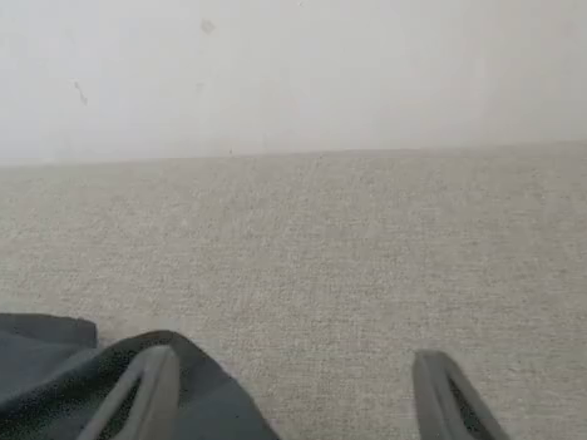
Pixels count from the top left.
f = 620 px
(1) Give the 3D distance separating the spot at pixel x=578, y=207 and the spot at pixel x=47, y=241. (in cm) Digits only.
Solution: 28.8
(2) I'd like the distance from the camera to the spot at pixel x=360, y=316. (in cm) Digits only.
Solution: 26.7
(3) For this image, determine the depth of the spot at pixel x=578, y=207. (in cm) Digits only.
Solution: 32.7
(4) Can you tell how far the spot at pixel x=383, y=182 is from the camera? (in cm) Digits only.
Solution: 36.7
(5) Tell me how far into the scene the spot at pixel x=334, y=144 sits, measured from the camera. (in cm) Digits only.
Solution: 54.3
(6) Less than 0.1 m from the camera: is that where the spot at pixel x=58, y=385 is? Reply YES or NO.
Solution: NO
